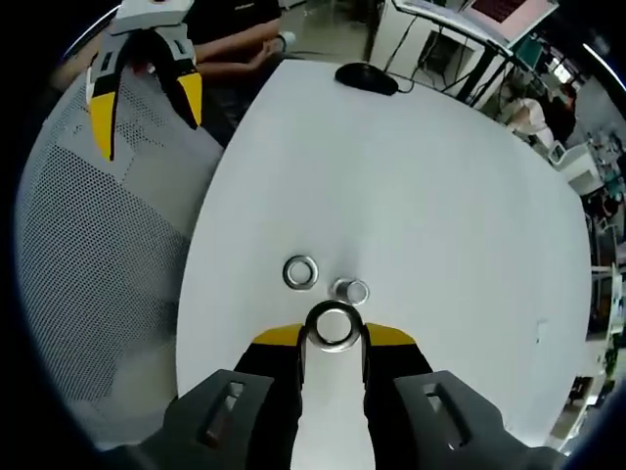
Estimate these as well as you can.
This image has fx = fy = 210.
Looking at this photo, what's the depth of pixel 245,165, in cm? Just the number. 24.2
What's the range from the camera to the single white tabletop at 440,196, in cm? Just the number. 24.3
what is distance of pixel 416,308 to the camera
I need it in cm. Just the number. 20.4
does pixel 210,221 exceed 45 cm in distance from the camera No
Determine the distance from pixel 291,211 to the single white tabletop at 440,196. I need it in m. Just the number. 0.194
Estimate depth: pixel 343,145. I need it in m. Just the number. 0.255
